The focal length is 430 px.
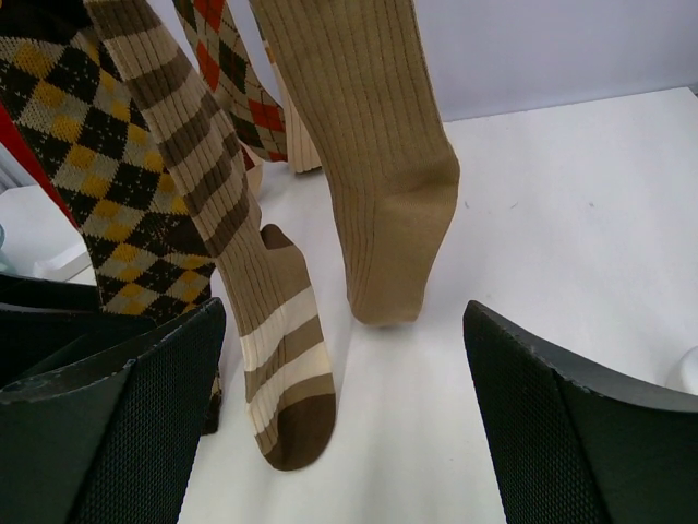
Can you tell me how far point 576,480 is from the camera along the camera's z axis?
0.08 m

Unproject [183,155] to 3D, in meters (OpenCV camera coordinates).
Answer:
(-0.071, -0.045, 0.182)

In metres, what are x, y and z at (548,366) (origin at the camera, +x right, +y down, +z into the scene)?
(0.042, 0.022, 0.090)

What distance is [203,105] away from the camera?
197 millimetres

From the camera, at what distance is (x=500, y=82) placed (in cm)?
54.9

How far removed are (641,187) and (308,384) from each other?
350 mm

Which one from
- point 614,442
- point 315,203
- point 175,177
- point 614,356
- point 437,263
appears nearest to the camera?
point 614,442

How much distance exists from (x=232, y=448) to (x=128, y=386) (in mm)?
248

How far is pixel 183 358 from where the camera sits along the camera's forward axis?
0.373 ft

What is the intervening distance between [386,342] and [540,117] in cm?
36.3

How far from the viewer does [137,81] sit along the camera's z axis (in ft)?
0.52

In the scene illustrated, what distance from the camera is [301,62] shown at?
0.627 ft

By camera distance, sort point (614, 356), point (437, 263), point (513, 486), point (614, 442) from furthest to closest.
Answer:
point (437, 263)
point (614, 356)
point (513, 486)
point (614, 442)

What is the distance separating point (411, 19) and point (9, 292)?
29.5 cm

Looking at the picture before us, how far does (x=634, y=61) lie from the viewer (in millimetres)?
508

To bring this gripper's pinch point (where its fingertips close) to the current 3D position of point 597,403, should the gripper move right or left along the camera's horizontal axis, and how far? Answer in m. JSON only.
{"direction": "right", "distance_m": 0.044}

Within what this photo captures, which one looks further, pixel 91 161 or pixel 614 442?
pixel 91 161

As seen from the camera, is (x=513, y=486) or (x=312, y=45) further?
(x=312, y=45)

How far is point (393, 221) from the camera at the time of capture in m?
0.24

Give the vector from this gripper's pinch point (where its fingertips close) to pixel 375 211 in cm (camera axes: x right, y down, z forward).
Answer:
(1.7, -4.6, 9.3)

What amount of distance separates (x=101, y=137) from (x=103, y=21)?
86 millimetres

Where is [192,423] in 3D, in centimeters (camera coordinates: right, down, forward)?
(-4.5, 4.6, 12.0)

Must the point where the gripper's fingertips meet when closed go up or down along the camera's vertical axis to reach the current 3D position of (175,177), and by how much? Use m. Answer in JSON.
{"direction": "up", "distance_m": 0.053}

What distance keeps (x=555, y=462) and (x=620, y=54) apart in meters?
0.58

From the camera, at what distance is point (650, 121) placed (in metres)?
0.46

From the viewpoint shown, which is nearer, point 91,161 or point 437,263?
point 91,161

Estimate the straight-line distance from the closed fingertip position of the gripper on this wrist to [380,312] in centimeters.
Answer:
16.0
